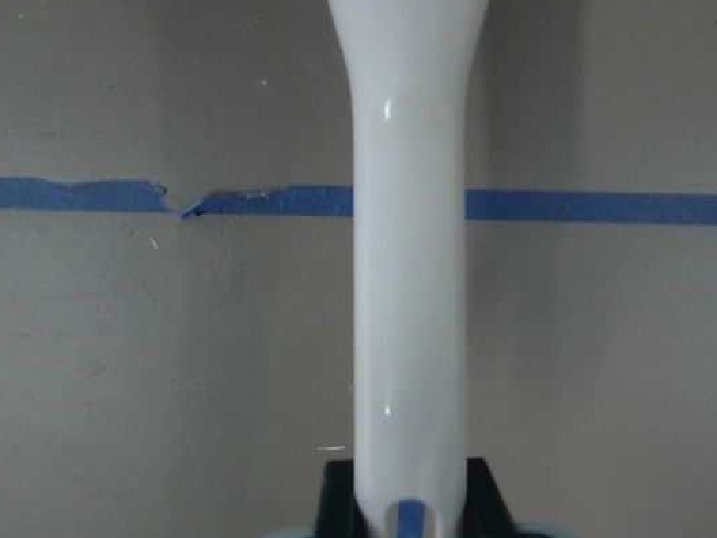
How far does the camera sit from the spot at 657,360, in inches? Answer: Roughly 8.4 in from the viewpoint.
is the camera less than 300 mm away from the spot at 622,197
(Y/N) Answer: Y
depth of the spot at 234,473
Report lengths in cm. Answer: It's roughly 22.7 cm from the lens.
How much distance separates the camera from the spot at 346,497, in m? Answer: The depth is 0.137 m.
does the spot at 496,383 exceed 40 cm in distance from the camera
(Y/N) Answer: N
